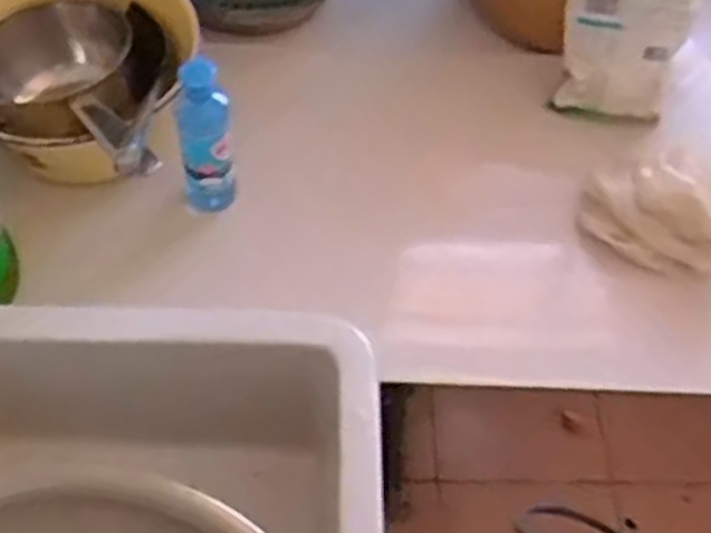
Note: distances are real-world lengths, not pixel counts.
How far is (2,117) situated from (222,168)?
0.676ft

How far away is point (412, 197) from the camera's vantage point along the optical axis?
1302 millimetres

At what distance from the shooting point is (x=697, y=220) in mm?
807

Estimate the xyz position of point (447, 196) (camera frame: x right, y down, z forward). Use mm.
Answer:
(127, -98, 1292)

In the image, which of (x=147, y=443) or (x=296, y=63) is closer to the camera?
(x=147, y=443)

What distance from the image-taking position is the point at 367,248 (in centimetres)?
139.4

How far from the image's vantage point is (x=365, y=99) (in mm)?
1171

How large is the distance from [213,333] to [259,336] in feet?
0.124

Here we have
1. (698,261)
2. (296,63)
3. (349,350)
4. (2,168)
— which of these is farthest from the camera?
(296,63)

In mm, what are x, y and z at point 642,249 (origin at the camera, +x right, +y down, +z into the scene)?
(257, -14, 832)

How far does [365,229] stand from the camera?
1.358m

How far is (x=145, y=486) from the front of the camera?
58.0 cm

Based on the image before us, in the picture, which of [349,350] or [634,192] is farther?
[634,192]

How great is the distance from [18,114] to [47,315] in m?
0.204

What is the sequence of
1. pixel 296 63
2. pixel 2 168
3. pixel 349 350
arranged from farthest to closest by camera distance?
pixel 296 63 > pixel 2 168 > pixel 349 350

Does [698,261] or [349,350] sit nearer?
[349,350]

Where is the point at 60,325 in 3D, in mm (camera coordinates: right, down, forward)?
(-240, 47, 710)

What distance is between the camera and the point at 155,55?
85.0 centimetres

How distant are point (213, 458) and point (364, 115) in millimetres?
535

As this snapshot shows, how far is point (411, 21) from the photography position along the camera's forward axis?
3.419ft

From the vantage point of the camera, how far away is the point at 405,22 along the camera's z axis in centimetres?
104.5

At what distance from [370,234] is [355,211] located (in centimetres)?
5.4

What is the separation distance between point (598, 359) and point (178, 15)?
894 millimetres
